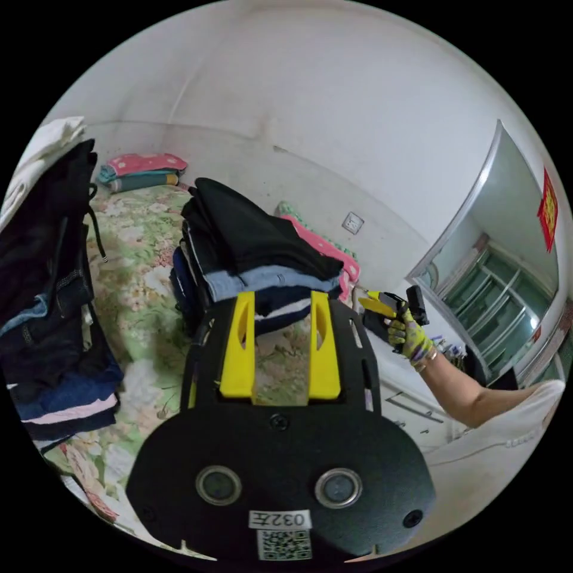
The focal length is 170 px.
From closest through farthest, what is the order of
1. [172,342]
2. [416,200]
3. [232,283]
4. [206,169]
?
1. [232,283]
2. [172,342]
3. [416,200]
4. [206,169]

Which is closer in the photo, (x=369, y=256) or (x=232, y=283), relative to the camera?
(x=232, y=283)

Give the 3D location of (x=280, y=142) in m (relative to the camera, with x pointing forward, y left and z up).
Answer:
(0.735, 0.048, 0.867)

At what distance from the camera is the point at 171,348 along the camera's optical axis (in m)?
0.304

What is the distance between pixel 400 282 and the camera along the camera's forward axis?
0.928 meters

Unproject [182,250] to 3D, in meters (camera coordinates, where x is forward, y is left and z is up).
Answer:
(0.307, 0.224, 0.089)

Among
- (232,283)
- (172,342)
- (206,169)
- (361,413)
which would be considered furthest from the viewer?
(206,169)

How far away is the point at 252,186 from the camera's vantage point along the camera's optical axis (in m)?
0.922

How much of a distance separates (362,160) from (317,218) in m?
0.422

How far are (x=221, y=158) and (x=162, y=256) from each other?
0.882 metres

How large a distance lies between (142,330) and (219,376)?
1.252 ft

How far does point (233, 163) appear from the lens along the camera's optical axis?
86.8 cm

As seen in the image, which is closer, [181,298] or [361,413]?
[361,413]

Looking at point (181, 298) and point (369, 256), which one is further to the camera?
point (369, 256)

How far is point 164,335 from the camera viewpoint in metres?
0.315

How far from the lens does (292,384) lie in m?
0.388

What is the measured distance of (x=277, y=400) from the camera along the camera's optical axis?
1.121ft

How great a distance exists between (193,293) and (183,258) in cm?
8.4

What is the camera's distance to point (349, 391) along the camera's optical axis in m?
0.061

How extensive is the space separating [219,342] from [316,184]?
99.1 centimetres

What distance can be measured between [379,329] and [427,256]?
1.842 feet

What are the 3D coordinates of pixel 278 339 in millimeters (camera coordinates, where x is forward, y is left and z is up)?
(465, 29, -132)

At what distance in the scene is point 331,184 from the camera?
792 millimetres
